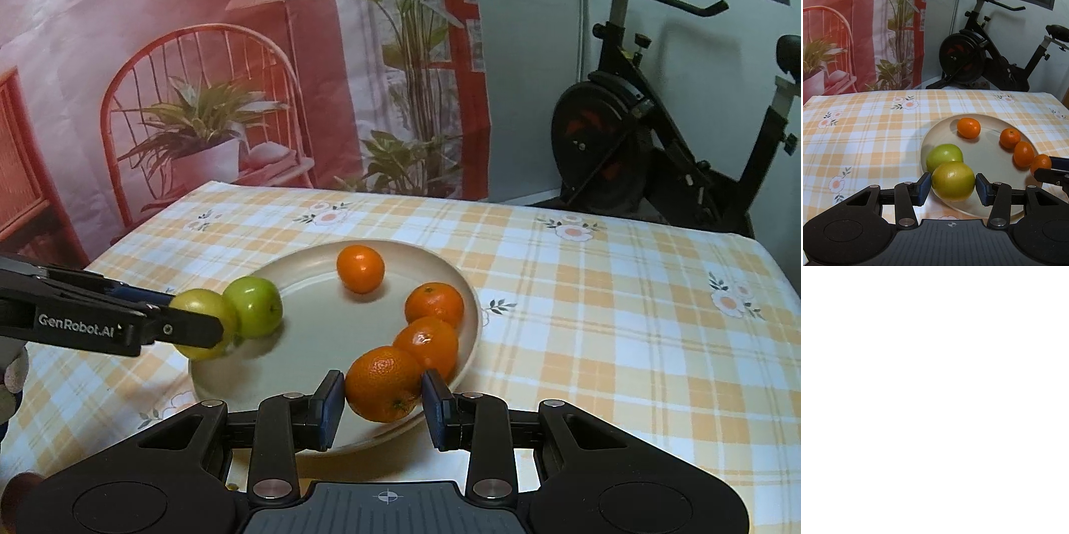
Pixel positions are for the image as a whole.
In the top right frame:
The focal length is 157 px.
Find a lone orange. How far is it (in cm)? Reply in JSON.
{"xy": [969, 128], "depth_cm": 25.9}
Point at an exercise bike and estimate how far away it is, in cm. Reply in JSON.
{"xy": [986, 54], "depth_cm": 111.3}
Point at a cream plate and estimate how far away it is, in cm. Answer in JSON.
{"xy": [985, 162], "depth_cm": 24.4}
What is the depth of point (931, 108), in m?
0.338
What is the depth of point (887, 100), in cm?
34.4
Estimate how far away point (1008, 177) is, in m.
0.228
